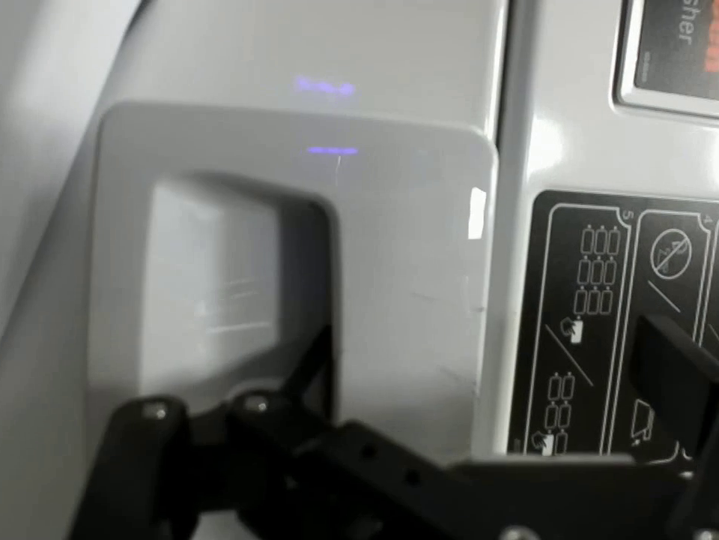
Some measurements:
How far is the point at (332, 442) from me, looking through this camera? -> approximately 9.2 centimeters
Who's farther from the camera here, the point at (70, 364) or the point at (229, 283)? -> the point at (70, 364)
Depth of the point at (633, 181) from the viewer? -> approximately 19.3 centimeters
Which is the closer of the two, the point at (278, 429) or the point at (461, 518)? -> the point at (461, 518)
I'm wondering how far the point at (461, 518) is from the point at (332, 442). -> approximately 2.7 centimeters
